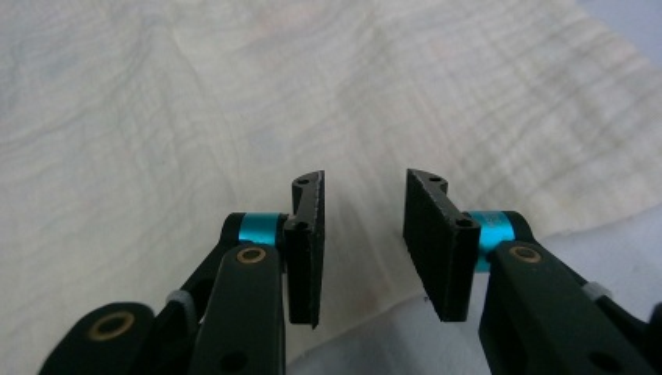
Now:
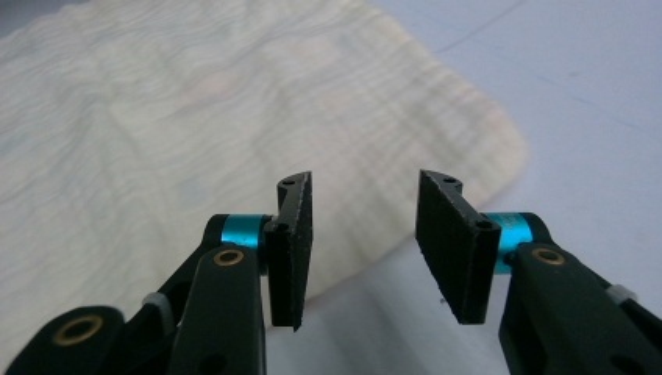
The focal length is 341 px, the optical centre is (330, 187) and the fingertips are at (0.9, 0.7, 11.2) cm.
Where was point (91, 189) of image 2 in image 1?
[149, 128]
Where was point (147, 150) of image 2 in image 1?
[214, 89]
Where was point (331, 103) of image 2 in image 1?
[443, 55]
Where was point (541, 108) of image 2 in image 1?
out of view
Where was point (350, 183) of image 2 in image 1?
[463, 158]
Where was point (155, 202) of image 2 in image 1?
[223, 152]
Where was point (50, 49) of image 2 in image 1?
out of view
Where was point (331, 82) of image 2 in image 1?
[443, 27]
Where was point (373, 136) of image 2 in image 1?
[495, 102]
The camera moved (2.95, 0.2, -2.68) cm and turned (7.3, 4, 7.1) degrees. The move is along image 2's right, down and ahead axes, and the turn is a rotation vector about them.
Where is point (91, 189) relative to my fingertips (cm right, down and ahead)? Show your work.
Match in image 1: (149, 128)
Lens distortion: small
Corrected for the turn = (149, 128) rotated by (-7.3, -4, -7.1) degrees = (116, 195)
Parallax in x = 116 - 91 = 25 px
Pixels from centre = 116 - 330 = -214 px
Depth = (focal length * move right - pixels from centre * move ahead) / parallax = (341 * 2.95 - (-214) * (-2.68)) / 25 = (1005.95 - 573.52) / 25 = 432.43 / 25 = 17.3 cm
Right of the camera ≈ -12.3 cm
Down from the camera ≈ 0.1 cm
From the fingertips = (right, down, depth) - fingertips = (-12.3, 0.1, 17.3) - (0.9, 0.7, 11.2) = (-13.2, -0.6, 6.1) cm
Between the fingers? no
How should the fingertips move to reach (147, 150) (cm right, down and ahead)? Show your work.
Match in image 1: (214, 89)
Lens distortion: small
Corrected for the turn = (214, 89) rotated by (-7.3, -4, -7.1) degrees = (181, 149)
Parallax in x = 181 - 147 = 34 px
Pixels from centre = 181 - 330 = -149 px
Depth = (focal length * move right - pixels from centre * move ahead) / parallax = (341 * 2.95 - (-149) * (-2.68)) / 34 = (1005.95 - 399.32) / 34 = 606.63 / 34 = 17.8 cm
Right of the camera = (x - centre x) * depth / focal length = (147 - 330) * 17.8 / 341 = -9.6 cm
Down from the camera = (y - centre y) * depth / focal length = (150 - 187) * 17.8 / 341 = -1.9 cm
From the fingertips = (right, down, depth) - fingertips = (-9.6, -1.9, 17.8) - (0.9, 0.7, 11.2) = (-10.5, -2.6, 6.6) cm
Between the fingers? no
